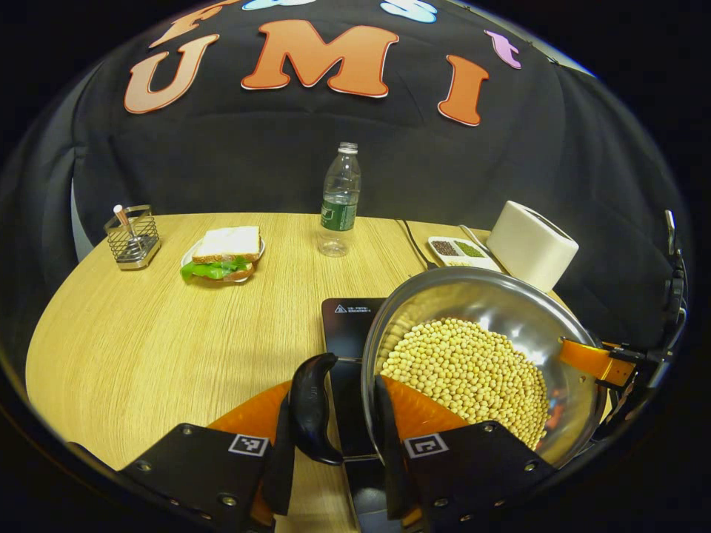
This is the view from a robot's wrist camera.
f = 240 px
How distant is the surface at (423, 369) from the surface at (412, 316)? Spell it out.
=> sixty-two millimetres
How far away does the surface at (476, 171) sit from the point where this was shot? Spell it out.
=> six hundred twenty-one millimetres
How far away from the viewer does the surface at (432, 200) sit? Spell it out.
=> six hundred eighty-two millimetres
